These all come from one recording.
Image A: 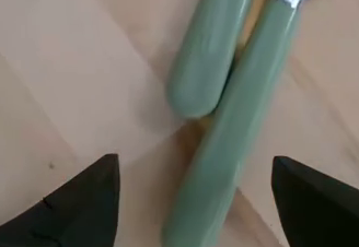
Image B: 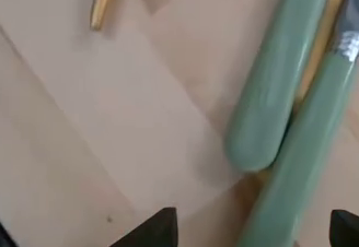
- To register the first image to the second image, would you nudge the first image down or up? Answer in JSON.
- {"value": "down"}
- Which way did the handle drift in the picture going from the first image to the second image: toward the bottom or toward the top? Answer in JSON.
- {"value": "toward the bottom"}
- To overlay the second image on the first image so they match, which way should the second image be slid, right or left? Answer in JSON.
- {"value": "left"}
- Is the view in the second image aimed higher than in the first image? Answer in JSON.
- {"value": "yes"}
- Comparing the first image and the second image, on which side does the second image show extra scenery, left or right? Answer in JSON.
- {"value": "left"}
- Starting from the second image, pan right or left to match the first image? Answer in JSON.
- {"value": "right"}
